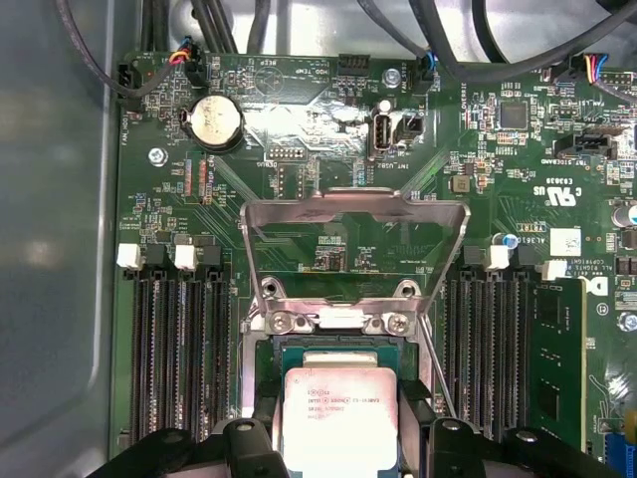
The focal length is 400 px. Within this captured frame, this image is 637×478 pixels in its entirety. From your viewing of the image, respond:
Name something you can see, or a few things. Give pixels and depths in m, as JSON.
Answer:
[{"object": "load plate", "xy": [352, 214], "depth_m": 0.164}, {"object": "coin battery", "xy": [216, 121], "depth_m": 0.156}, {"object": "socket", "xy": [307, 342], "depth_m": 0.154}]

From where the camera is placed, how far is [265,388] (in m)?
0.14

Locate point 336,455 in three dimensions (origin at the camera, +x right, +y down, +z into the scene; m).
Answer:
(0.007, 0.078, 0.144)

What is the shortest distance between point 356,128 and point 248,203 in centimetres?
5.4

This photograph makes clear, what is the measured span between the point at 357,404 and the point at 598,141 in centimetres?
14.2

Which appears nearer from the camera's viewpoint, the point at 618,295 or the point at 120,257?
the point at 120,257

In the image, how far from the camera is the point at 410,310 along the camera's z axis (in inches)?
6.38

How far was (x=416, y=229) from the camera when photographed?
0.535ft

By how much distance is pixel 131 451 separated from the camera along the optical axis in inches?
3.64

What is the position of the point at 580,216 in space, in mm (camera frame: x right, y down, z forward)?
(111, -12, 165)

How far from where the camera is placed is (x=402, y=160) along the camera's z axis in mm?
164

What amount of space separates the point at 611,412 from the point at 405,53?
17.8 cm

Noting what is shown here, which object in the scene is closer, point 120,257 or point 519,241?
point 120,257

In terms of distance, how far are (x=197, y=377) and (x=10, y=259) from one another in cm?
7.9

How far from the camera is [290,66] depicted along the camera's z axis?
0.16 metres

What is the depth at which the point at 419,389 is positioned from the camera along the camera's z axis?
0.455ft

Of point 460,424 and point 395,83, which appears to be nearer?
point 460,424

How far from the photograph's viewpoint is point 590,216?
165 millimetres
